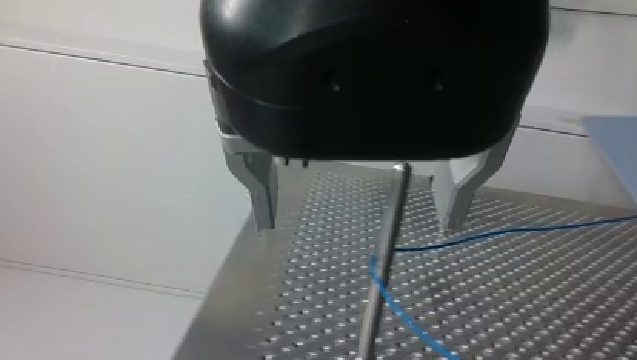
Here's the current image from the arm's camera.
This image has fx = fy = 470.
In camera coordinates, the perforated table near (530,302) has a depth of 45.4 centimeters.
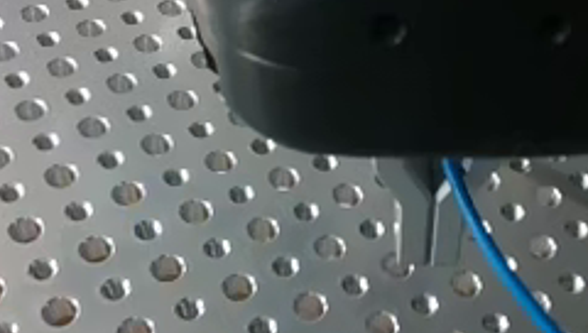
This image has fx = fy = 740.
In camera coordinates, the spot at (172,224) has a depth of 21.5 centimeters.
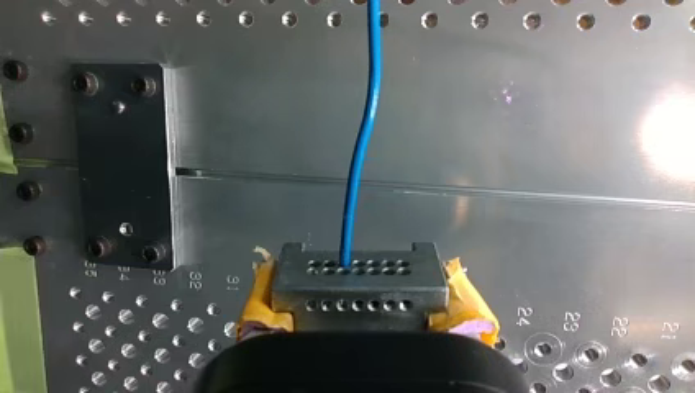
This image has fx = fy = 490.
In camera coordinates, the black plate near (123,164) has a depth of 24.1 centimeters.
